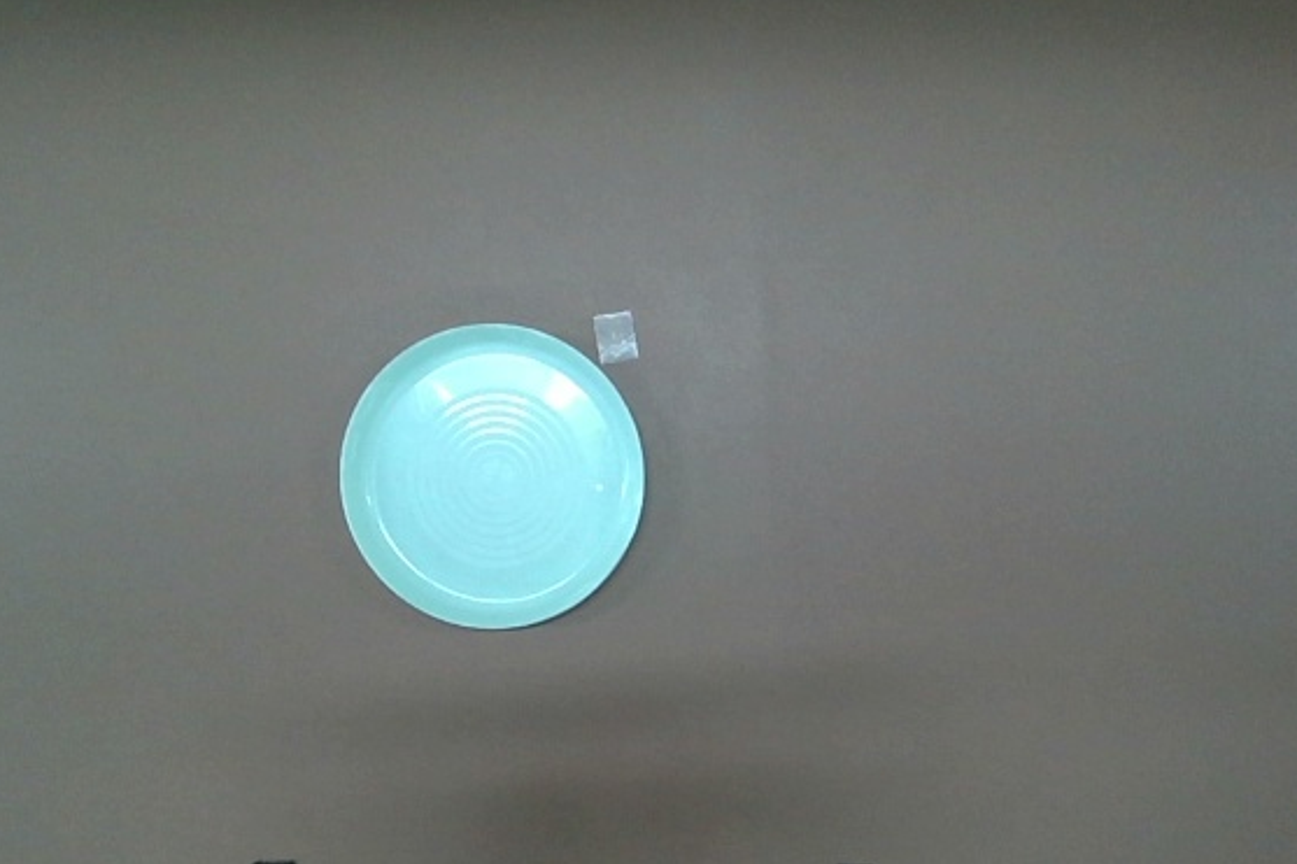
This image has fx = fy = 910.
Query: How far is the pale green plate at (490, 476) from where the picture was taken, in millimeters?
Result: 555 mm.
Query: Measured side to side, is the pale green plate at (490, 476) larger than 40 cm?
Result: No.
